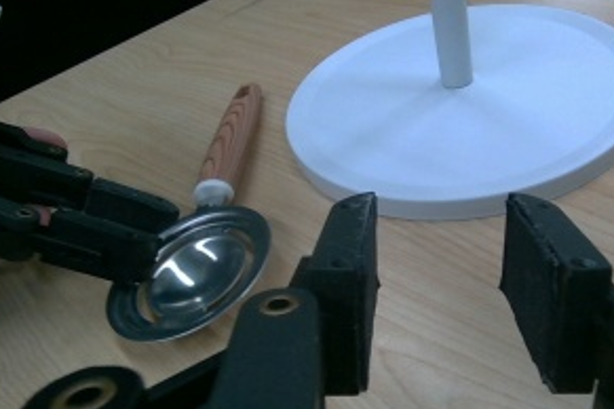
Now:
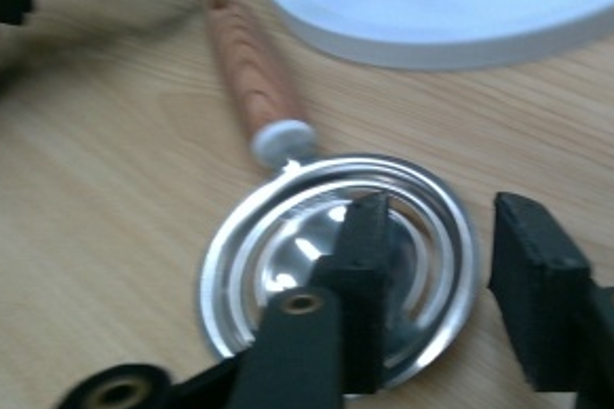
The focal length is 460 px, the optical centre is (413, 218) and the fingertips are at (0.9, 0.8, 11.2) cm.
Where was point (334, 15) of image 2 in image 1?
[341, 169]
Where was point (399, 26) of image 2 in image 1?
[394, 182]
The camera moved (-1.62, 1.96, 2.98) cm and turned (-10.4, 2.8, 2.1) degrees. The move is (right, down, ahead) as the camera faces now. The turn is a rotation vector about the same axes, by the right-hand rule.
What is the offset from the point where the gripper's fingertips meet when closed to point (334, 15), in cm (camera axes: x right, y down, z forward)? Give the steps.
Same point in image 1: (341, 169)
Lens distortion: small
With the camera's turn undone = (341, 169) rotated by (10.4, -2.8, -2.1) degrees = (311, 84)
Parallax in y = 84 − 15 = 69 px
Pixels from centre = 84 − 218 = -134 px
Depth = (focal length × move down − pixels from centre × move ahead) ÷ parallax = (460 × 1.96 − (-134) × 2.98) ÷ 69 = (901.6 − (-399.32)) ÷ 69 = 1300.92 ÷ 69 = 18.9 cm
Right of the camera = (x − centre x) × depth ÷ focal length = (334 − 413) × 18.9 ÷ 460 = -3.2 cm
Down from the camera = (y − centre y) × depth ÷ focal length = (15 − 218) × 18.9 ÷ 460 = -8.3 cm
Offset = (right, down, depth) − fingertips = (-3.2, -8.3, 18.9) − (0.9, 0.8, 11.2) = (-4.1, -9.1, 7.7) cm
Between the fingers? no
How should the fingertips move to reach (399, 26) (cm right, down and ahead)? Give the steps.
Same point in image 1: (394, 182)
Lens distortion: small
With the camera's turn undone = (394, 182) rotated by (10.4, -2.8, -2.1) degrees = (367, 97)
Parallax in y = 97 − 26 = 71 px
Pixels from centre = 97 − 218 = -121 px
Depth = (focal length × move down − pixels from centre × move ahead) ÷ parallax = (460 × 1.96 − (-121) × 2.98) ÷ 71 = (901.6 − (-360.58)) ÷ 71 = 1262.18 ÷ 71 = 17.8 cm
Right of the camera = (x − centre x) × depth ÷ focal length = (399 − 413) × 17.8 ÷ 460 = -0.5 cm
Down from the camera = (y − centre y) × depth ÷ focal length = (26 − 218) × 17.8 ÷ 460 = -7.4 cm
Offset = (right, down, depth) − fingertips = (-0.5, -7.4, 17.8) − (0.9, 0.8, 11.2) = (-1.4, -8.2, 6.6) cm
Between the fingers? no
